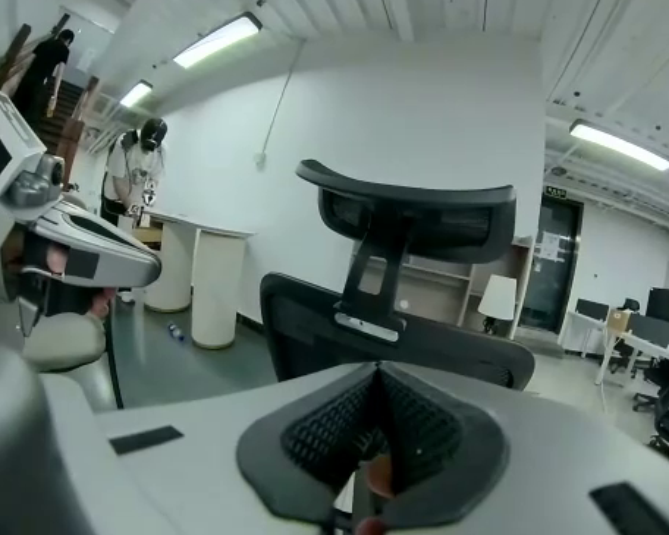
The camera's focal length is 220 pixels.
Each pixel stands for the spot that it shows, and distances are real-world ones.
Give an estimate of the distance between point [345, 293] and point [390, 318]. -> Approx. 65 millimetres.
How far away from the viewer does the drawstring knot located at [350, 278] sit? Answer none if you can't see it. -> none
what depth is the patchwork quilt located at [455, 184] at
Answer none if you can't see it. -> none
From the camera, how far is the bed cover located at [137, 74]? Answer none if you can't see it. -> none
